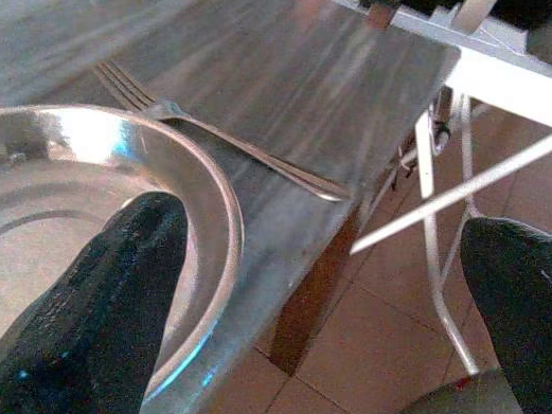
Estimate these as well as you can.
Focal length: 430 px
1. I'm trying to figure out how much farther back the spot at (x=348, y=413) is than the spot at (x=162, y=7). Any idea?
A. 474 mm
B. 275 mm
C. 160 mm
A
2. Given 120 mm, is the spot at (x=107, y=374) nearer the camera than that?
A. No
B. Yes
B
3. Distance, the spot at (x=107, y=374) to the spot at (x=317, y=179)?
A. 196 mm
B. 419 mm
C. 91 mm
A
